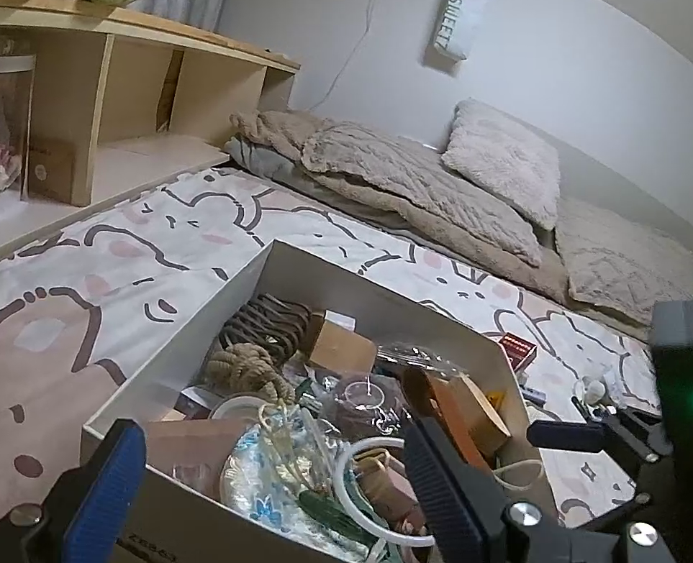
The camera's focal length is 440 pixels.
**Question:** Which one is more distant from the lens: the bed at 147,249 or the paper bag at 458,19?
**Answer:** the paper bag

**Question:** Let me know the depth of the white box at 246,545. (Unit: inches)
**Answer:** 6.0 inches

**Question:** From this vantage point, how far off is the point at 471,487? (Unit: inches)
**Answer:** 3.4 inches

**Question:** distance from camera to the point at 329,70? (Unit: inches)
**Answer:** 54.0 inches

